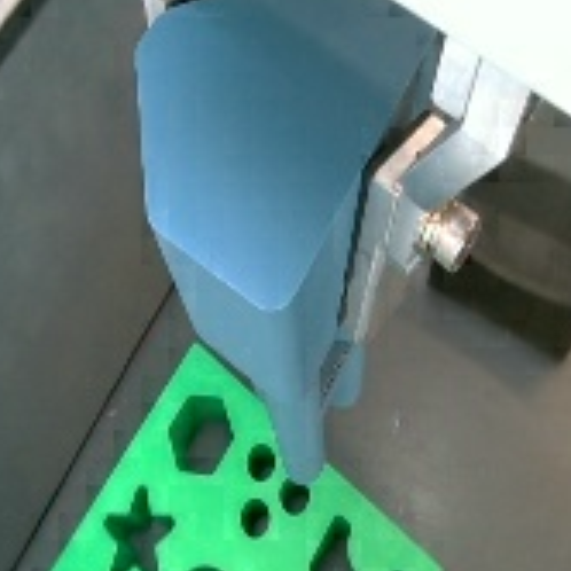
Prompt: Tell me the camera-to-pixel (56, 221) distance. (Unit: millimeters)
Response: approximately 460 millimetres

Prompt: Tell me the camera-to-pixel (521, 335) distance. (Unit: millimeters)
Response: approximately 470 millimetres

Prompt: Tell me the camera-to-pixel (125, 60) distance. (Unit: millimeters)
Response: approximately 493 millimetres

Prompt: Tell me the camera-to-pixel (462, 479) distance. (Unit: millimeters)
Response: approximately 436 millimetres

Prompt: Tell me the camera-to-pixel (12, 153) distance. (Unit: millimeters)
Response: approximately 439 millimetres

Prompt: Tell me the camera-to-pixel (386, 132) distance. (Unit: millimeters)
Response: approximately 126 millimetres

